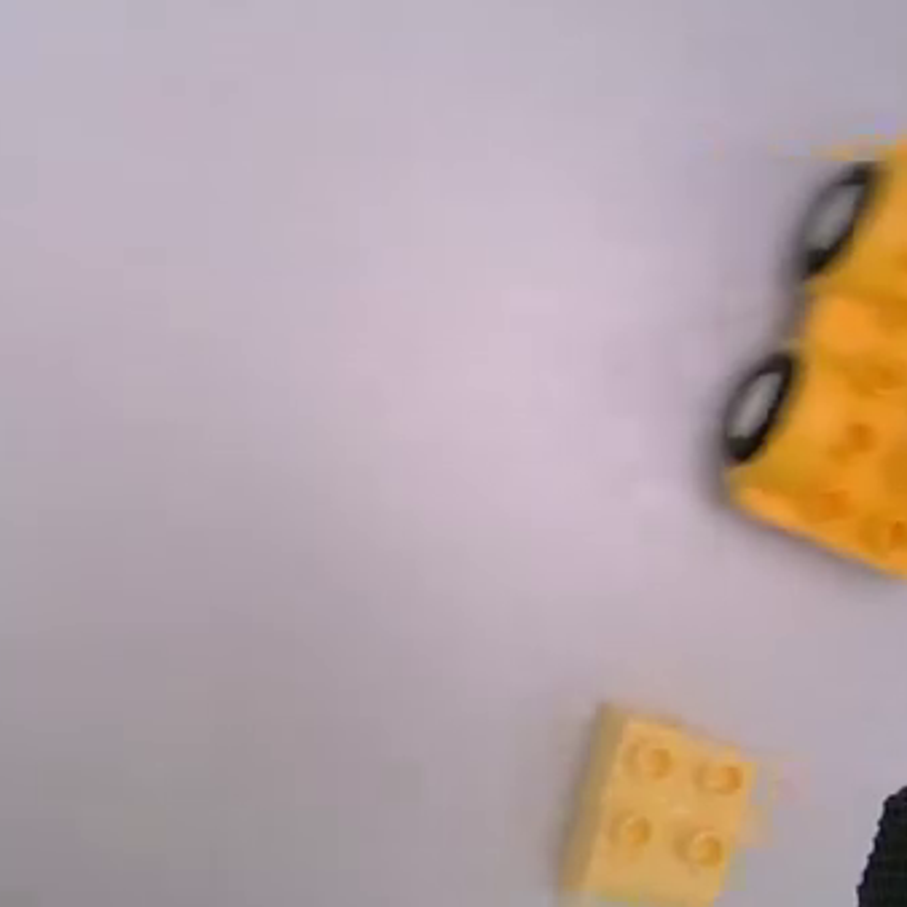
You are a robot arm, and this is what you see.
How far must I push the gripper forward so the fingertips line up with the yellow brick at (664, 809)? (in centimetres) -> approximately 10.8cm
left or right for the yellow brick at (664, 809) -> right
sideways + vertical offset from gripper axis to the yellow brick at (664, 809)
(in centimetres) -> right by 6.8cm, down by 9.9cm
